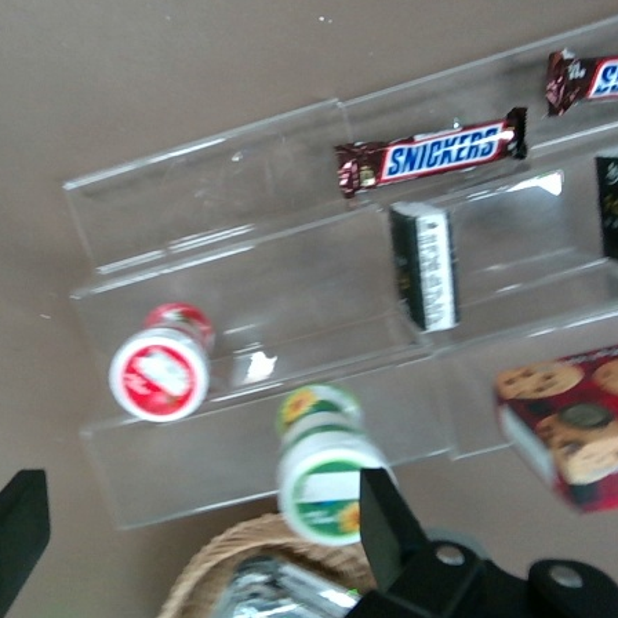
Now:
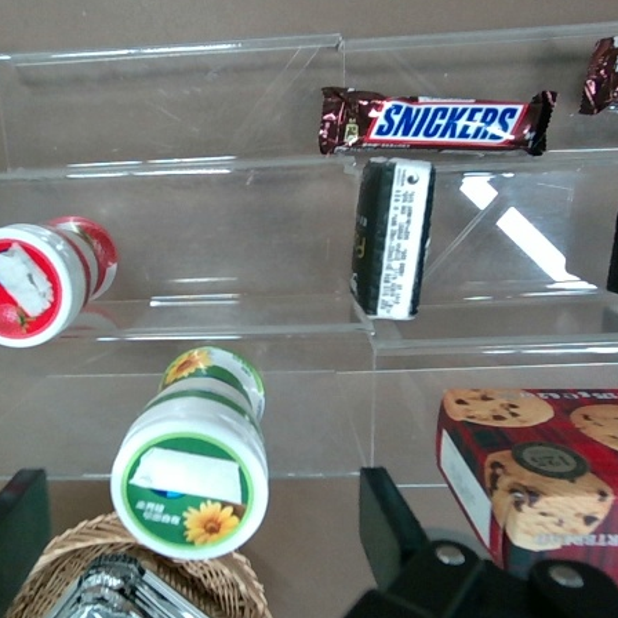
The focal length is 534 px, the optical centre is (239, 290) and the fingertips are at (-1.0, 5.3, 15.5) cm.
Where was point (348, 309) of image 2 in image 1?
[402, 326]
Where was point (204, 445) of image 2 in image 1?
[339, 465]
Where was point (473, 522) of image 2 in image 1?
[536, 472]
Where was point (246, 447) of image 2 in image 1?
[368, 459]
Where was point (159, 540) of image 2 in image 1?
[320, 536]
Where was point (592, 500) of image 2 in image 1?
out of view
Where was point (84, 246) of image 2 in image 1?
[193, 329]
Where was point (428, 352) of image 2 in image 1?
[475, 347]
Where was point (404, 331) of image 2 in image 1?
[453, 336]
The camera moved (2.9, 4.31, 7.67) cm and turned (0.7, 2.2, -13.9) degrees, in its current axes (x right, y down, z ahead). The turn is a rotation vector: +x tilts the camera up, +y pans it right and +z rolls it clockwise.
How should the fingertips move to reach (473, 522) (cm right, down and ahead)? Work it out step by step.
Same point in image 1: (536, 472)
Lens distortion: small, but the parallax is too slight for a reliable depth
Depth by eye ≈ 20.9 cm
Right of the camera ≈ 9.3 cm
Down from the camera ≈ 9.2 cm
From the fingertips = (right, down, depth) - fingertips = (9.3, 9.2, 20.9) - (-1.0, 5.3, 15.5) = (10.3, 3.9, 5.4) cm
Between the fingers? no
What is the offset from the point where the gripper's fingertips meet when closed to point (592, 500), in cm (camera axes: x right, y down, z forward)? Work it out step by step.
Same point in image 1: out of view, so can't triangulate
Depth by eye ≈ 17.3 cm
Right of the camera ≈ 11.6 cm
Down from the camera ≈ 6.9 cm
From the fingertips = (right, down, depth) - fingertips = (11.6, 6.9, 17.3) - (-1.0, 5.3, 15.5) = (12.6, 1.6, 1.8) cm
Between the fingers? no
